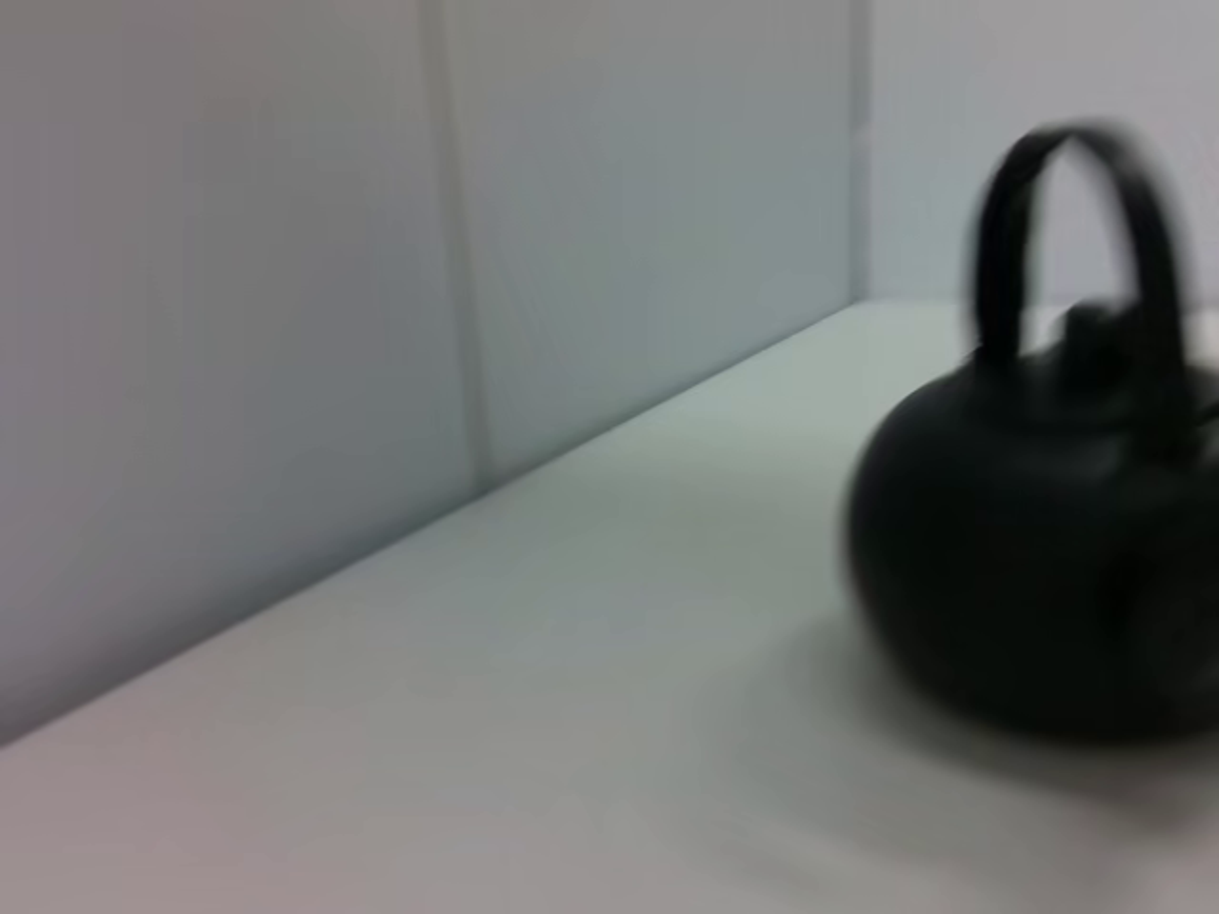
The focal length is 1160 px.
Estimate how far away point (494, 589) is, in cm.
44.7
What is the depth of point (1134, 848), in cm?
27.3
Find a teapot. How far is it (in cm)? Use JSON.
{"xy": [1048, 574], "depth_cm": 28.2}
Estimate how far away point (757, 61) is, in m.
0.683
